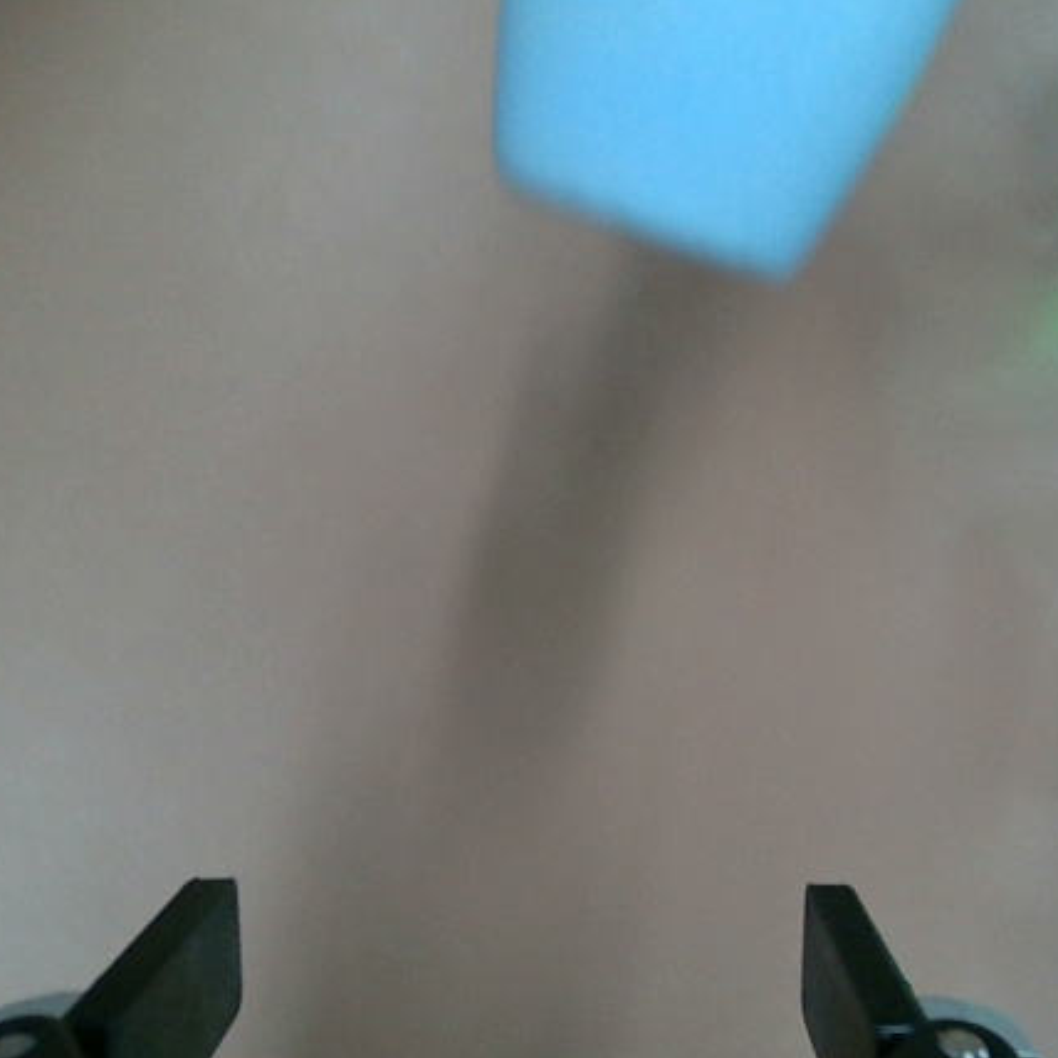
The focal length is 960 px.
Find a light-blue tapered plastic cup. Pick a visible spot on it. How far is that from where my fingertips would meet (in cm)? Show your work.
Where the fingertips would meet: at (526, 902), depth ≈ 16.4 cm
Light-blue tapered plastic cup: at (703, 90), depth ≈ 24.0 cm
Ahead = object depth - fingertip depth = 24.0 - 16.4 = 7.6 cm
Right of the fingertips ≈ 4.0 cm
Down from the fingertips ≈ -17.5 cm
Straight-line distance = √(ahead² + right² + down²) = √(7.6² + 4.0² + (-17.5)²) = 19.5 cm
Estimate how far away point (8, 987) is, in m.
0.377
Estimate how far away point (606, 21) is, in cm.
23.2
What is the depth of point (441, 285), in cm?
57.0
